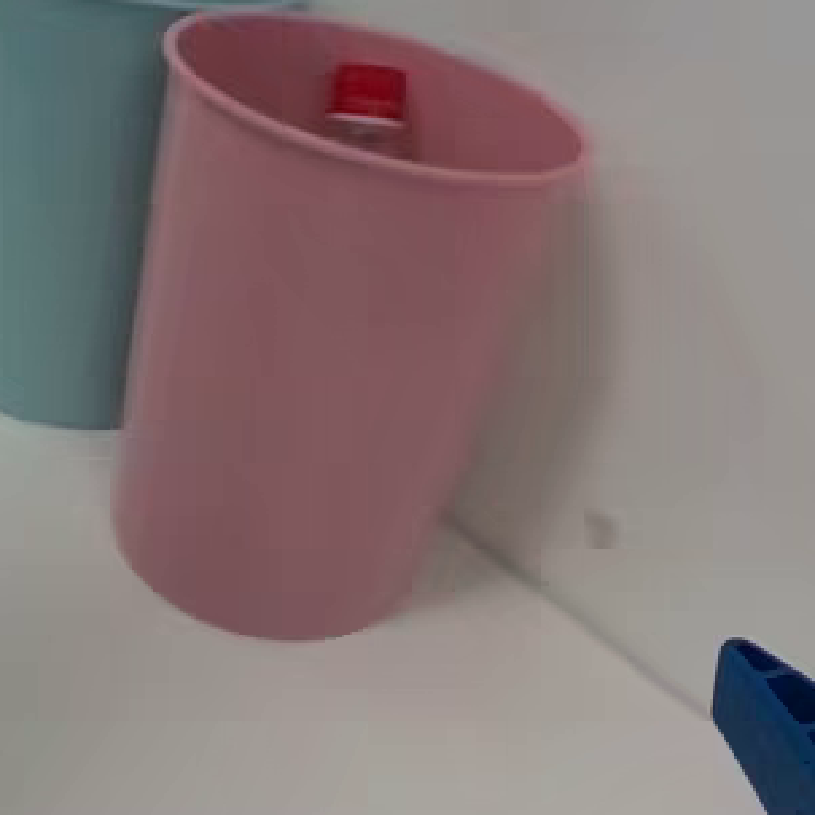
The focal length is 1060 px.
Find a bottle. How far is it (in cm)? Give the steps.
Position in the image: (372, 111)
Opposite edges: (331, 102), (406, 114)
Span in pixels = √((406 − 331)² + (114 − 102)²) = 76 px
True span ≈ 3.4 cm
Distance = focal length × true span ÷ span in pixels = 1060 × 3.4 ÷ 76 = 47.4 cm
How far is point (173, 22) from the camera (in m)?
0.43
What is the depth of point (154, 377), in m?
0.43
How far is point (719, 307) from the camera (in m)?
0.43
